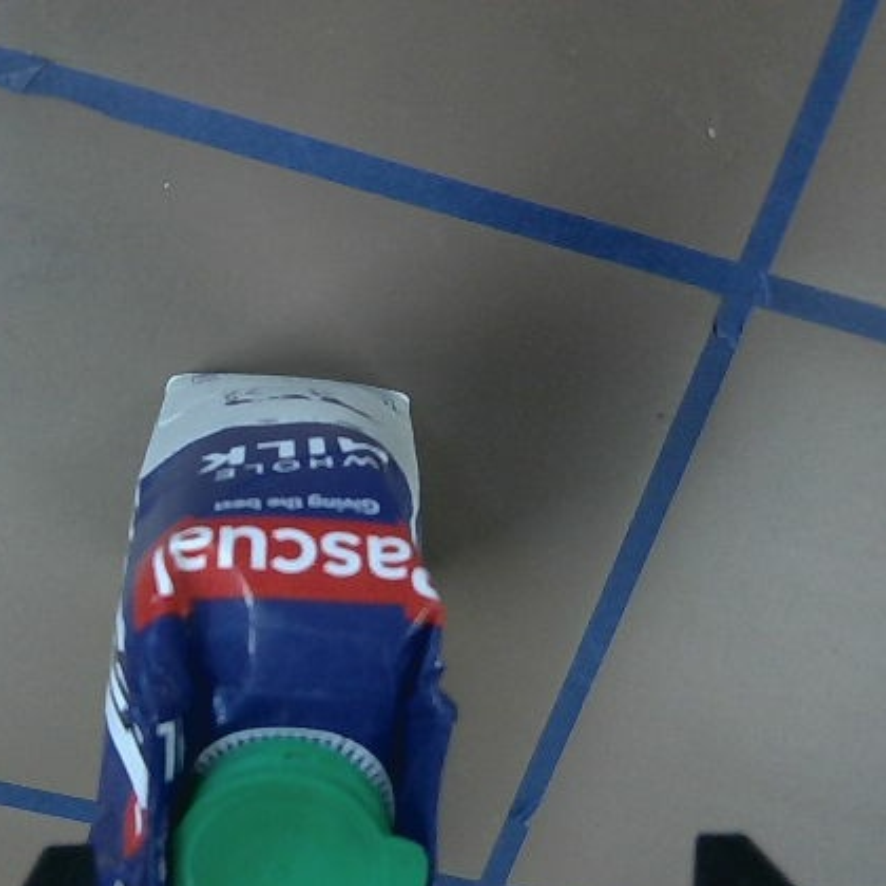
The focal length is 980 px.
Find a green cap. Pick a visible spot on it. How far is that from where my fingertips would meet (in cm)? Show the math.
Where the fingertips would meet: pixel (388, 859), depth ≈ 16.0 cm
Green cap: pixel (283, 870), depth ≈ 13.3 cm
Ahead = object depth - fingertip depth = 13.3 - 16.0 = -2.7 cm
Right of the fingertips ≈ -1.6 cm
Down from the fingertips ≈ -0.8 cm
Straight-line distance = sqrt(ahead^2 + right^2 + down^2) = sqrt((-2.7)^2 + (-1.6)^2 + (-0.8)^2) = 3.2 cm
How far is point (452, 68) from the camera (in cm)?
27.4
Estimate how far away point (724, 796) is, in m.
0.362
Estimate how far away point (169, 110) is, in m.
0.276
